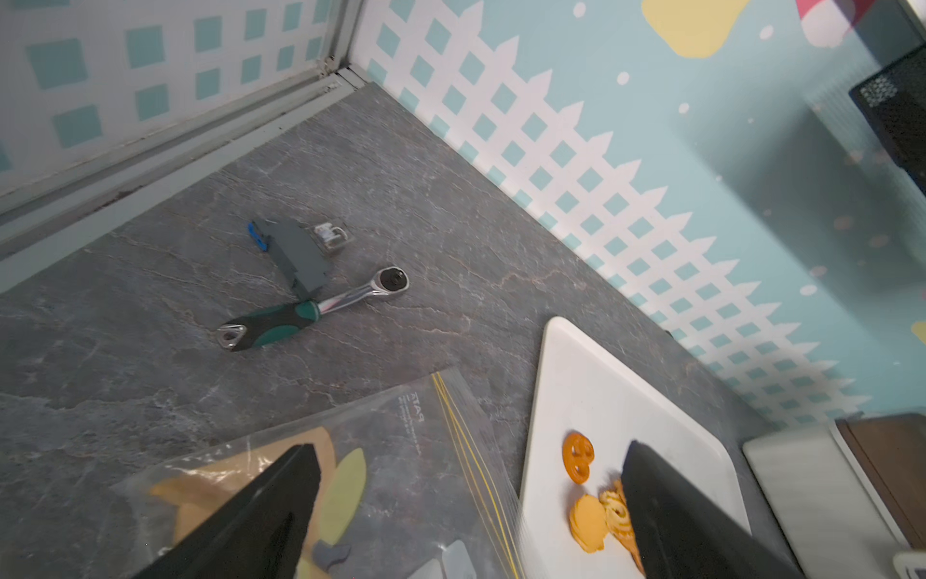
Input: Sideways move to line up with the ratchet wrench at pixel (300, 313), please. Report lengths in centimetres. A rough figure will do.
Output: Probably 12cm to the left.
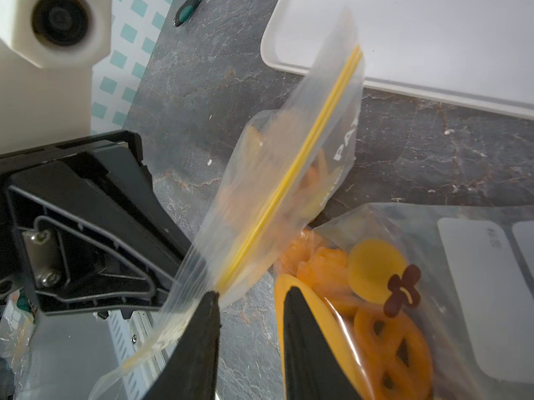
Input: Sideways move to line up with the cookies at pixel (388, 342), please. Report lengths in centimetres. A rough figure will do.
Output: Probably 7cm to the right.
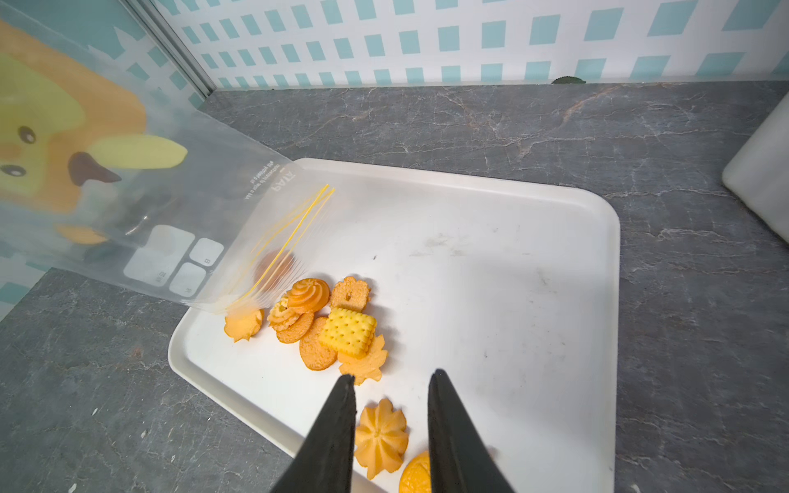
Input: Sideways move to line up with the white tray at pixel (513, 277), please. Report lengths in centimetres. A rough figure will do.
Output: Probably 11cm to the right.
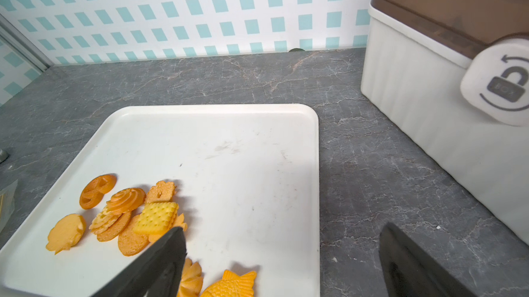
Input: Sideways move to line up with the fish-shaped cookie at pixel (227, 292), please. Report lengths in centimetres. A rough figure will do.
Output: Probably 5cm to the left.
